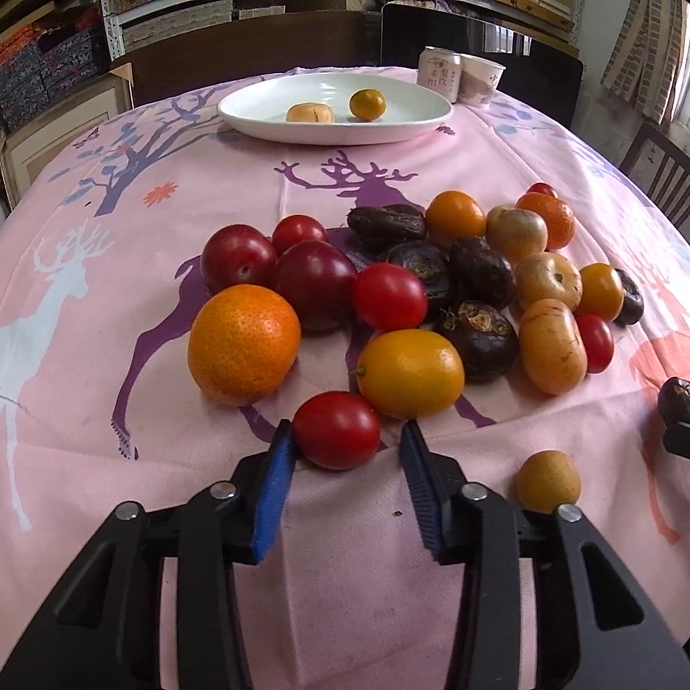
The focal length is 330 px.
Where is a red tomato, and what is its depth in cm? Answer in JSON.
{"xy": [336, 427], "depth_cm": 10.7}
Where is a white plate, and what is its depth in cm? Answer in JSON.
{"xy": [256, 111], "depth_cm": 29.6}
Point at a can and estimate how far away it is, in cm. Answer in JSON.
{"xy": [439, 77], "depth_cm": 33.1}
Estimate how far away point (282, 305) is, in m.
0.12
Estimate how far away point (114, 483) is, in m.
0.11
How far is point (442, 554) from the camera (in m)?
0.06
